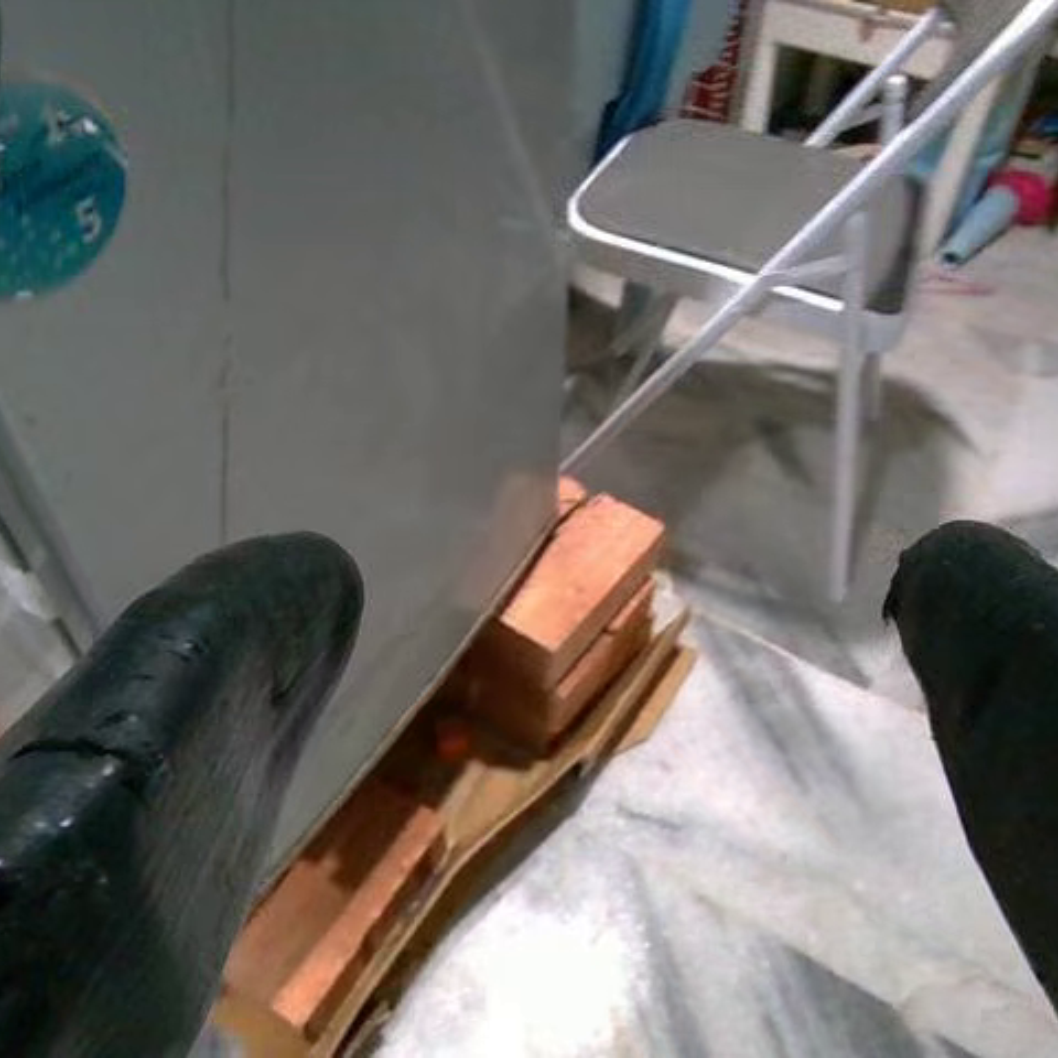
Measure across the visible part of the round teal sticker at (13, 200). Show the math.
Physical size ≈ 6.7 cm
Edges: (13, 82), (13, 298)
Size in pixels = 298 − 82 = 216 px
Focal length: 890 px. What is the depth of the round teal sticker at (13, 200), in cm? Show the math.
Depth = focal length × physical size ÷ size in pixels = 890 × 6.7 ÷ 216 = 27.6 cm
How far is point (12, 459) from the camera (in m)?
0.329
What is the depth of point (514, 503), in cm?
77.4
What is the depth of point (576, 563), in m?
0.863
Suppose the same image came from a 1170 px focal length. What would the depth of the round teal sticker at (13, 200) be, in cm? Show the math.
Depth = focal length × physical size ÷ size in pixels = 1170 × 6.7 ÷ 216 = 36.3 cm
